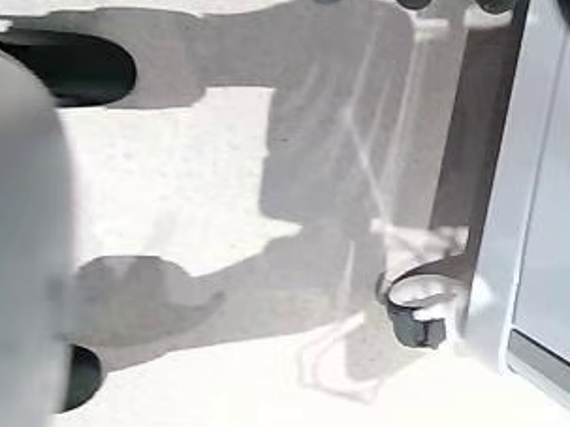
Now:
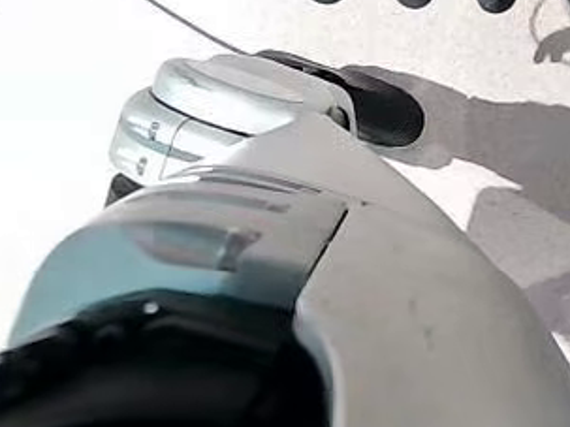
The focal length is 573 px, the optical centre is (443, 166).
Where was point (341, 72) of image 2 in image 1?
out of view
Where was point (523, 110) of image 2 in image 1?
[245, 29]
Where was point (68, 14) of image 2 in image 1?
out of view
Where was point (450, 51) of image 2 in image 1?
out of view
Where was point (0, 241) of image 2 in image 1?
out of view
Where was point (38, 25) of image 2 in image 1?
out of view
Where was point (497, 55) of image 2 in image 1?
out of view
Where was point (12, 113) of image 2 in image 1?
out of view
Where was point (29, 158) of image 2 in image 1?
out of view
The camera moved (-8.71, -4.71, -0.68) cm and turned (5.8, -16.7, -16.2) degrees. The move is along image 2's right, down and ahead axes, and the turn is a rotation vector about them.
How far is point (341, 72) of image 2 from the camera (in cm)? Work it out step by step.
Match in image 1: out of view, so can't triangulate
Depth by eye ≈ 68.8 cm
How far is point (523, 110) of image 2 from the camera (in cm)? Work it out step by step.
Match in image 1: (245, 29)
Lens distortion: small
Without the rotation = (245, 29) rotated by (-5.8, 16.7, 16.2) degrees = (454, 70)
Disparity in x = 454 − 523 = -69 px
Pixels from centre = 454 − 443 = 11 px
Depth = (focal length × move right − pixels from centre × move ahead) / disparity = (573 × (-8.71) − 11 × (-0.68)) / (-69) = (-4990.83 − (-7.48)) / (-69) = -4983.35 / (-69) = 72.2 cm
